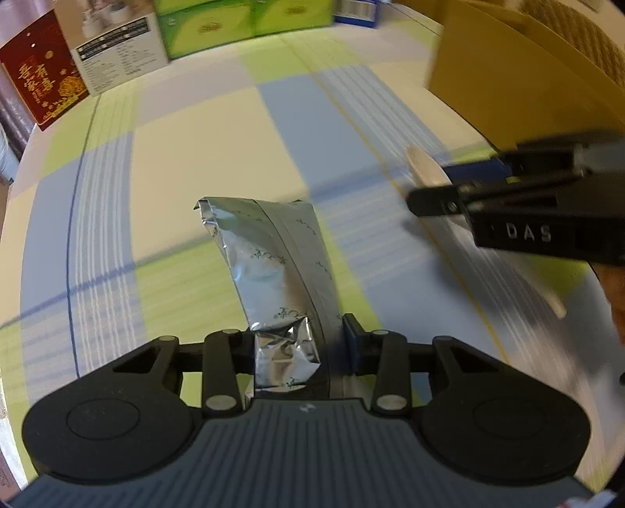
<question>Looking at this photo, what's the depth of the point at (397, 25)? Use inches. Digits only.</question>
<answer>15.8</answer>
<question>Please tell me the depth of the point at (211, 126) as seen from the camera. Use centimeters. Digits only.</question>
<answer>26.0</answer>
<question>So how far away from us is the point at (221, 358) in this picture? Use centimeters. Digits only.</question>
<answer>8.1</answer>
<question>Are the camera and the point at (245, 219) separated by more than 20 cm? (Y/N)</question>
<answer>N.</answer>
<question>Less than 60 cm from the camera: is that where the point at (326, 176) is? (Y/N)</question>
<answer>Y.</answer>
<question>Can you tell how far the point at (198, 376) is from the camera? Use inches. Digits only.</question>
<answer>6.2</answer>
